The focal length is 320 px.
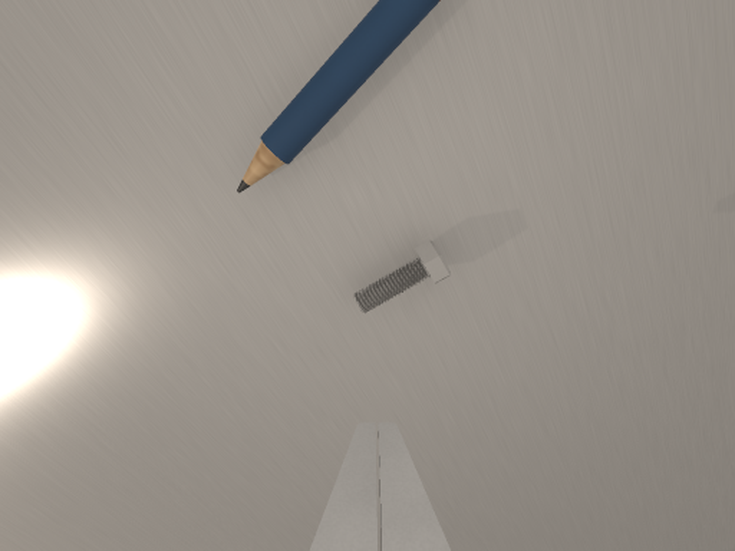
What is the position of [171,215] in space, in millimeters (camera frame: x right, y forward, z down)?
(-94, 154, -28)

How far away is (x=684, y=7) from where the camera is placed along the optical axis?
126 millimetres

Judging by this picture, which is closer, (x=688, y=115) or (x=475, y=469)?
(x=688, y=115)

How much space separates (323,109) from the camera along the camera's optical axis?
0.125 m

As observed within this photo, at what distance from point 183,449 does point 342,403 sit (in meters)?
0.114

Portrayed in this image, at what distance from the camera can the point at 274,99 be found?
0.447 feet

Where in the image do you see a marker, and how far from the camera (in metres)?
[335,83], 0.121 metres

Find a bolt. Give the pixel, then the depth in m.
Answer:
[404,277], 0.155 m

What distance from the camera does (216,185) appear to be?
0.149 metres

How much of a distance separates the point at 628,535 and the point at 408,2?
1.287 feet

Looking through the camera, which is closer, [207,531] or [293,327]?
[293,327]

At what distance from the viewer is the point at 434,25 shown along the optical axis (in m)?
0.127

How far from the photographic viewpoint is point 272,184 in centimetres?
15.0

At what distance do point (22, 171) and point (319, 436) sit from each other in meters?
0.208

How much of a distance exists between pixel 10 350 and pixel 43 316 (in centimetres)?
3.5

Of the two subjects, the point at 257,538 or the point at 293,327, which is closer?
the point at 293,327

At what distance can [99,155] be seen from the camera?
0.143 meters

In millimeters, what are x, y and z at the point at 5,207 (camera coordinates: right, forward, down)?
(-170, 152, -32)

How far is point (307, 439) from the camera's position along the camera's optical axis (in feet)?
0.700
